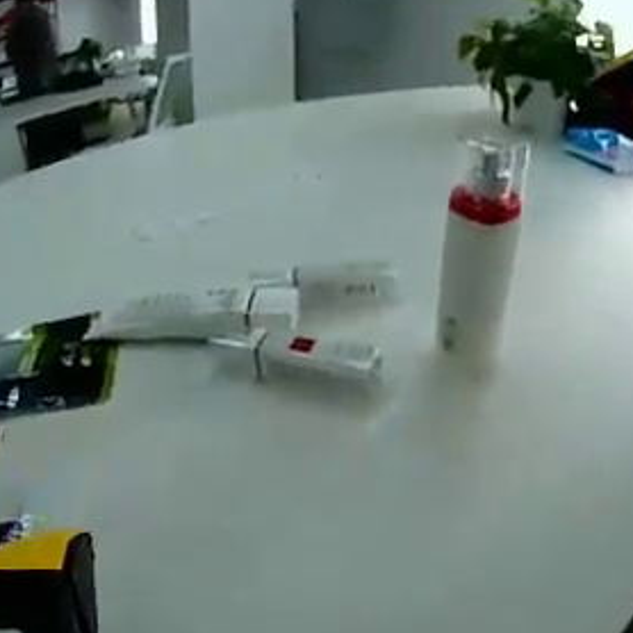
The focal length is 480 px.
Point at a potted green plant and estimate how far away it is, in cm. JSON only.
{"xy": [549, 51], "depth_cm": 85.7}
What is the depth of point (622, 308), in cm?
42.1
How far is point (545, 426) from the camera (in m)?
0.30
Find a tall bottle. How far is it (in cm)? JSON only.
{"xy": [483, 206], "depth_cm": 27.5}
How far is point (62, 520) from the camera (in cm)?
22.1
